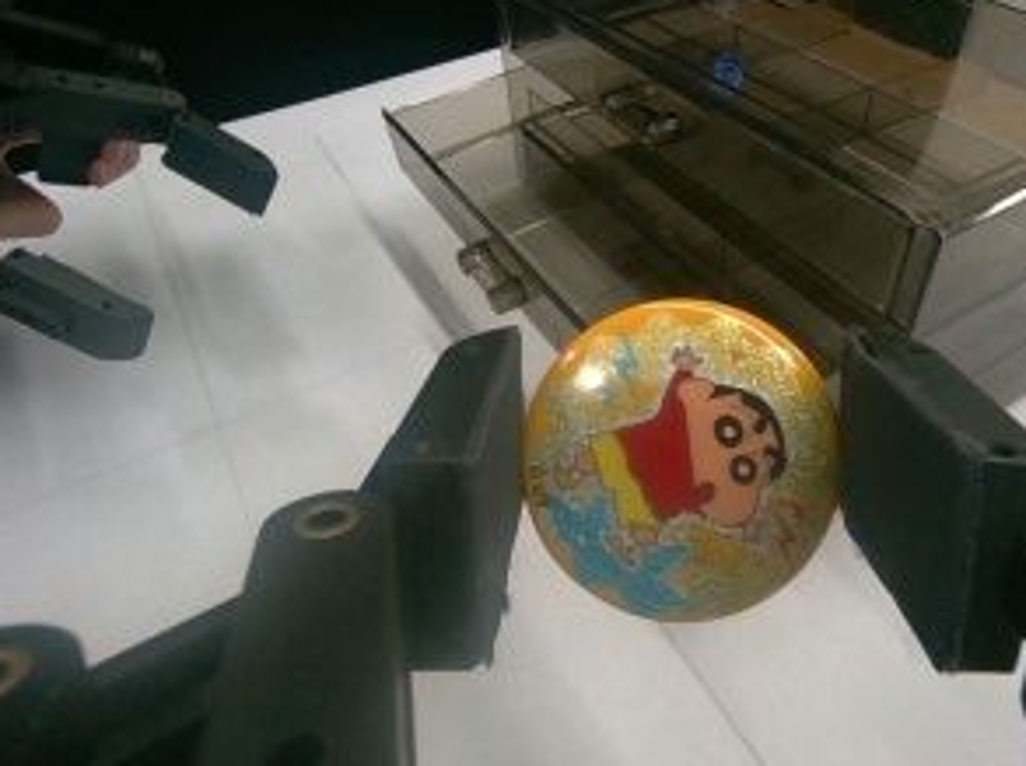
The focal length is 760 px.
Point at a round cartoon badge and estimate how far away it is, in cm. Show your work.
Position in the image: (681, 428)
Edge pixels: (681, 302), (681, 620)
Span in pixels = 620 - 302 = 318 px
True span ≈ 3.8 cm
Distance from the camera = focal length * true span / span in pixels = 760 * 3.8 / 318 = 9.1 cm
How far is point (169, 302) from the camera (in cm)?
32.9
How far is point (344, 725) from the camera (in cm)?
4.9
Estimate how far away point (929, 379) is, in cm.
8.5
